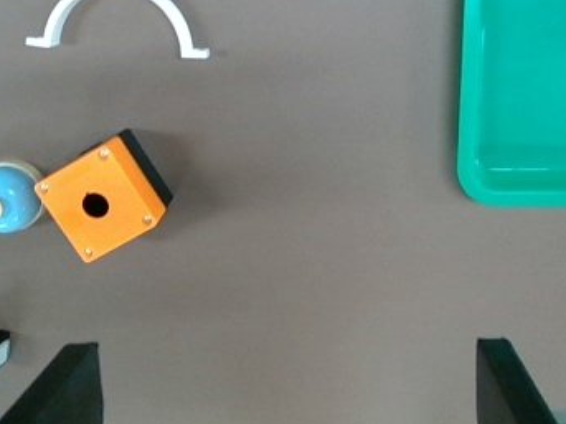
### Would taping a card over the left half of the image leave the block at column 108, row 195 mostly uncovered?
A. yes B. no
B.

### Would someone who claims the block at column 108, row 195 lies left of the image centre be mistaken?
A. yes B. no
B.

